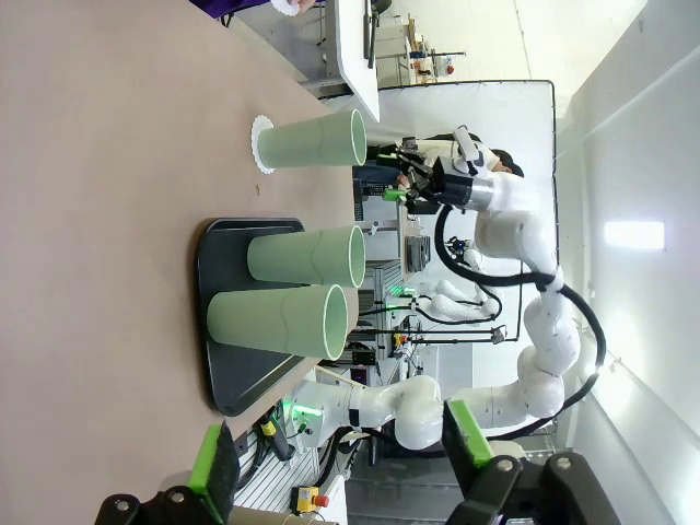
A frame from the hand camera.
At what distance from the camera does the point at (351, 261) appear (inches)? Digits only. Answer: 21.8
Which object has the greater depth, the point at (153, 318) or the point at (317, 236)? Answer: point at (317, 236)
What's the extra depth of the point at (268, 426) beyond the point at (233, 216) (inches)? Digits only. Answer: 11.7
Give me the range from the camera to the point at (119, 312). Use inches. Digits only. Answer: 13.0
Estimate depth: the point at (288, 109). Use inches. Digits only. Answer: 29.0
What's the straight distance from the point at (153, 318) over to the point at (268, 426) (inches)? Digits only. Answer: 21.9
